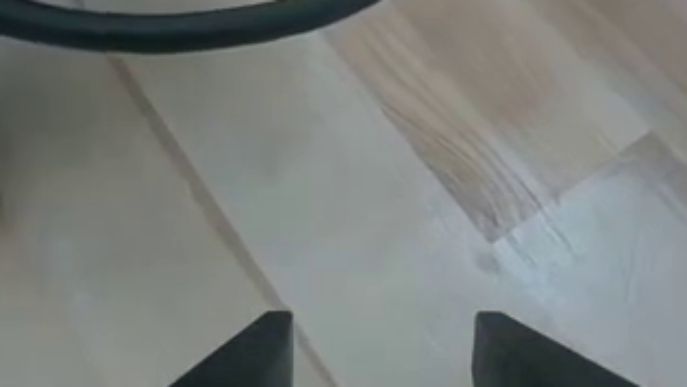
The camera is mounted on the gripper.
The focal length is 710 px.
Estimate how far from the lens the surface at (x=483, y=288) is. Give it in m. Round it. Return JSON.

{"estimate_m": 0.15}

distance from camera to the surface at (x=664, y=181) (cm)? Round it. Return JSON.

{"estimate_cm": 15}

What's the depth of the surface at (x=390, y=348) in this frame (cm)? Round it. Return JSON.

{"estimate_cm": 15}

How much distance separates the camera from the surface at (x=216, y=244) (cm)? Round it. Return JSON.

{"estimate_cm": 16}

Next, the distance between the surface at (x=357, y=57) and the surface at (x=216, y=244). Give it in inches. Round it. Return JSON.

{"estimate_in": 2}

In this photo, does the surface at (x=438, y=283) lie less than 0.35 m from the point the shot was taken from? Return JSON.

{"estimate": true}

